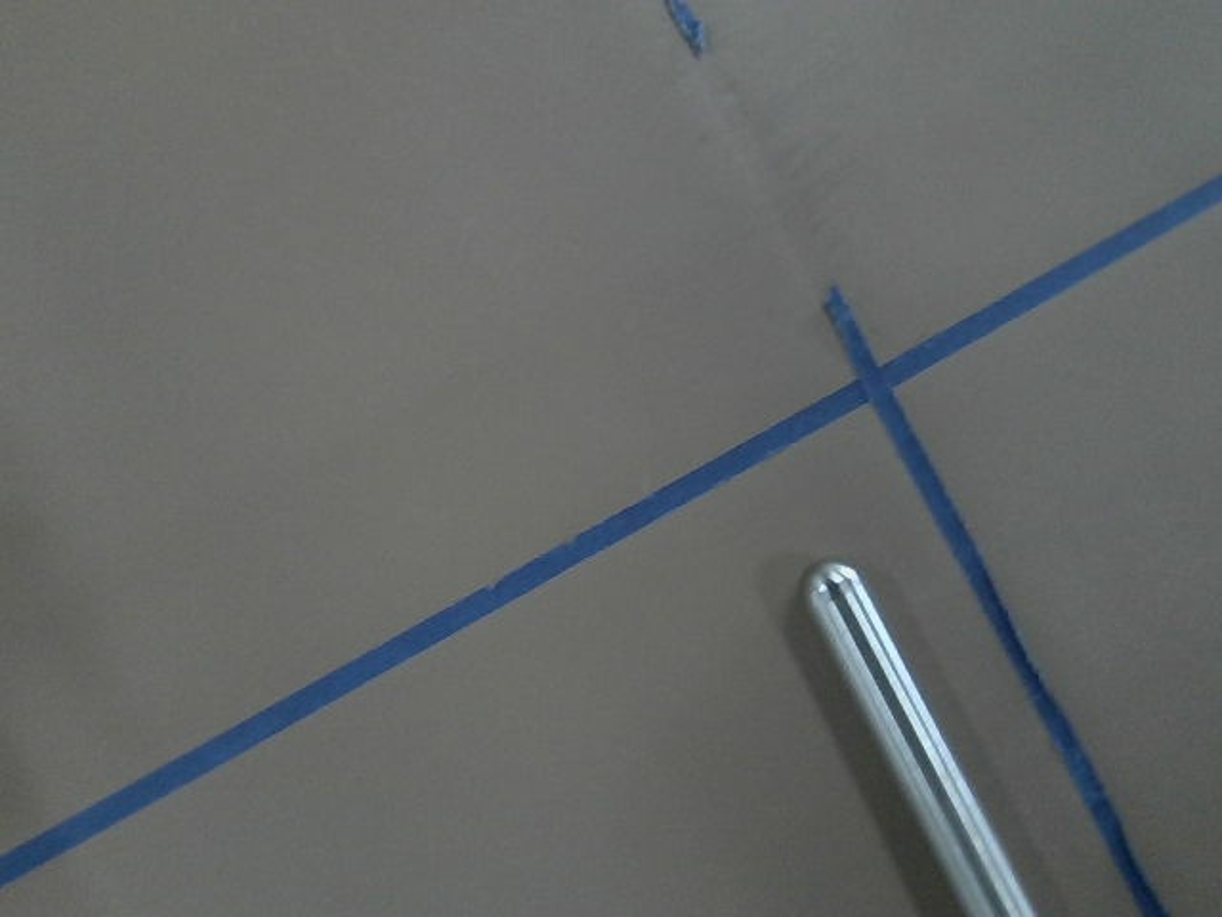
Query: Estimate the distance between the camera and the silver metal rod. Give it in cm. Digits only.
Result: 33.3
